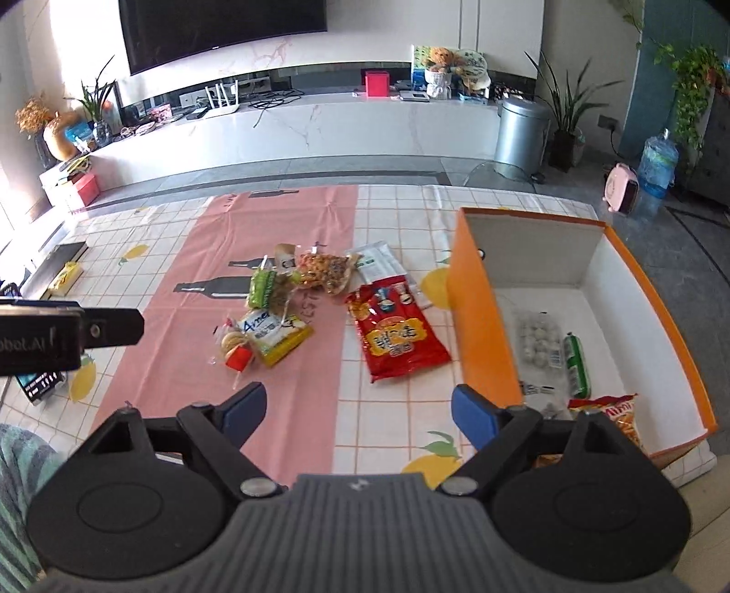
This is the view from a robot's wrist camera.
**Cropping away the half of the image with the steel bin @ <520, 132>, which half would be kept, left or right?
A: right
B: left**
B

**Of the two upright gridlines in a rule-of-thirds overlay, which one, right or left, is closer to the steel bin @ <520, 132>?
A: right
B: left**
A

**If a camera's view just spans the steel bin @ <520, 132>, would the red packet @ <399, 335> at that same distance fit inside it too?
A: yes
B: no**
A

